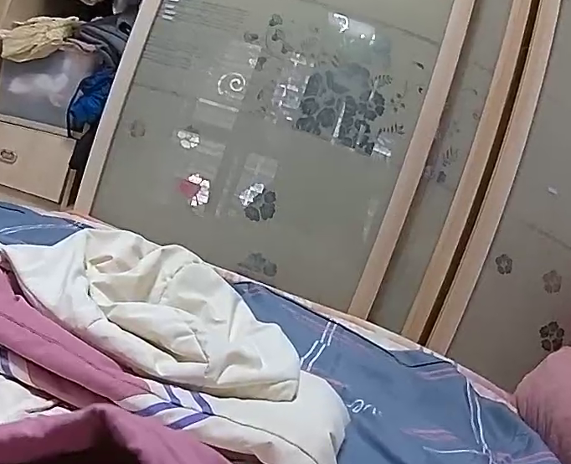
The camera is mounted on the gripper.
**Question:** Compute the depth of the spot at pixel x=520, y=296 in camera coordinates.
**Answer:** 1212 mm.

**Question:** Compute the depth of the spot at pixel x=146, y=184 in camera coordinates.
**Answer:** 1317 mm.

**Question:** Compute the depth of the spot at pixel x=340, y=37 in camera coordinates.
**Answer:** 1253 mm.

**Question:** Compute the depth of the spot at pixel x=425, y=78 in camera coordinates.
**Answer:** 1230 mm.

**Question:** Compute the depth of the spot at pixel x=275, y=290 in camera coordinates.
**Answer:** 1175 mm.

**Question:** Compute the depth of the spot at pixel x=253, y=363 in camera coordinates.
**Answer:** 429 mm.

